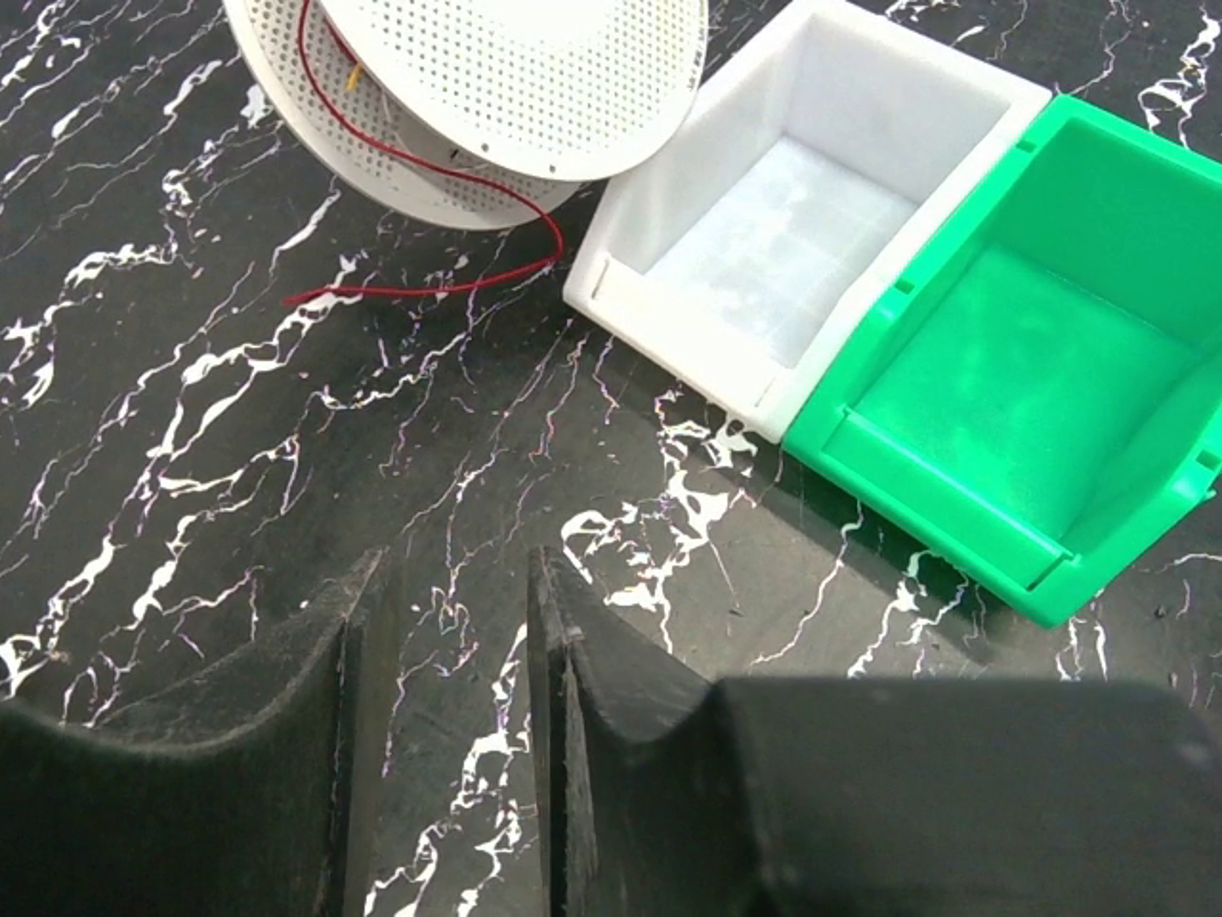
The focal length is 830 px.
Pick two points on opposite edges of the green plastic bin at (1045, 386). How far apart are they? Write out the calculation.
Real size ≈ 18.4 cm
Opposite edges: (937, 551), (1206, 161)
Size in pixels = sqrt((1206 - 937)^2 + (551 - 161)^2) = 474 px
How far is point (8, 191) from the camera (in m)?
0.50
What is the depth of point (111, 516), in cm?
39.7
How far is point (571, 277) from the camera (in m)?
0.38
